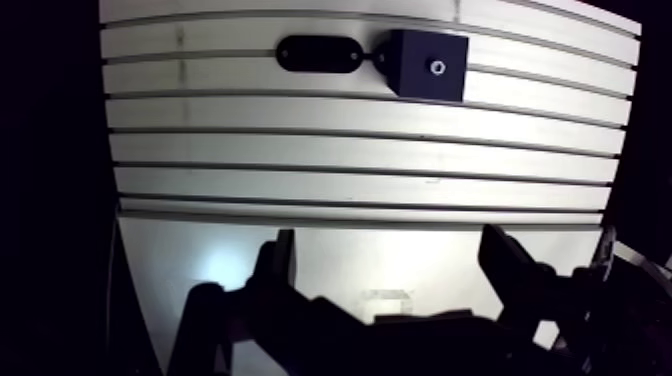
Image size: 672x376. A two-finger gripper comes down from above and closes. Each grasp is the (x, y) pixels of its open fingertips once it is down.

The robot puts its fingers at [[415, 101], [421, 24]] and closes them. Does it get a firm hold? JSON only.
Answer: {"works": true}

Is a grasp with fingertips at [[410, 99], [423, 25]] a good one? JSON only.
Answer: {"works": true}

